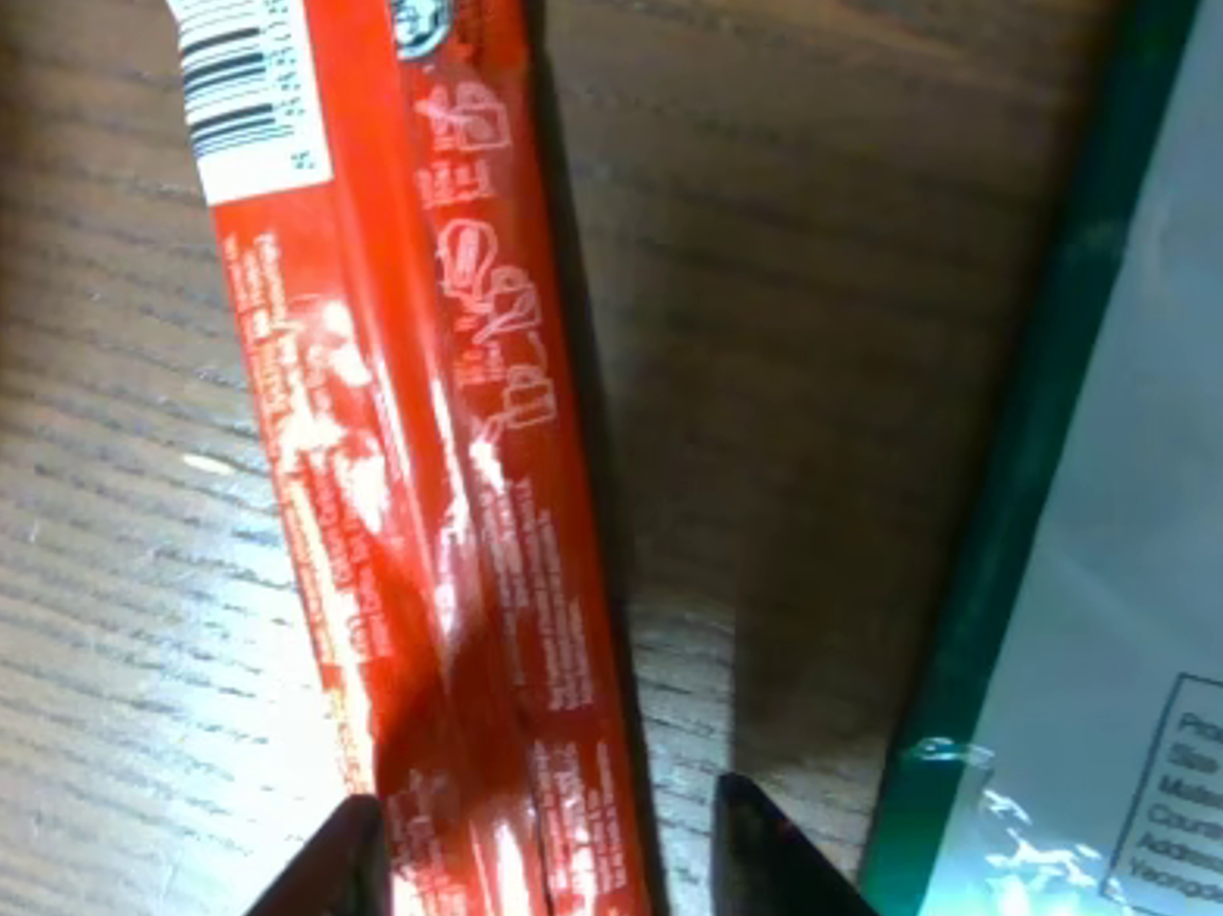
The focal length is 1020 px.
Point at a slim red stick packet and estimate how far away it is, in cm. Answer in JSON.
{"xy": [358, 57], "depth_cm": 8.0}
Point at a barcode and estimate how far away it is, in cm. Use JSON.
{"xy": [217, 17], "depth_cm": 8.0}
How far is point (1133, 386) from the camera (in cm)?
8.2
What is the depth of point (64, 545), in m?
0.112
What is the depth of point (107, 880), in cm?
12.3
